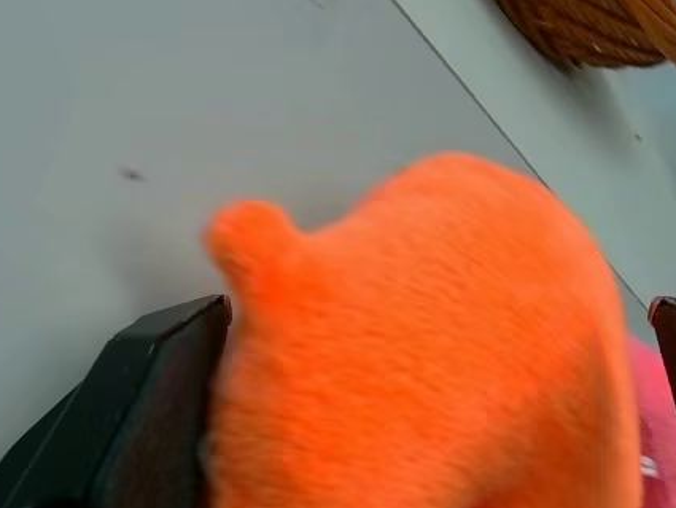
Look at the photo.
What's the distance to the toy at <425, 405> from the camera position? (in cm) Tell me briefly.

The toy at <425, 405> is at a depth of 8.3 cm.

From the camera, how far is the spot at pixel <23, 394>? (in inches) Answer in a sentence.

The spot at pixel <23, 394> lies at roughly 3.3 in from the camera.

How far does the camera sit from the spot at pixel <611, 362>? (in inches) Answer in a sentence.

Relative to the camera, the spot at pixel <611, 362> sits at a depth of 3.8 in.

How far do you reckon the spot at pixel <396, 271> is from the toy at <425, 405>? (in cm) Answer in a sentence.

In the real scene, the spot at pixel <396, 271> and the toy at <425, 405> are separated by 2.0 cm, point to point.

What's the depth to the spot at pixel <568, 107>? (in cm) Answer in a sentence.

The distance between the lens and the spot at pixel <568, 107> is 34.7 cm.

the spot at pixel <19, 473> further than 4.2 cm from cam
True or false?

true

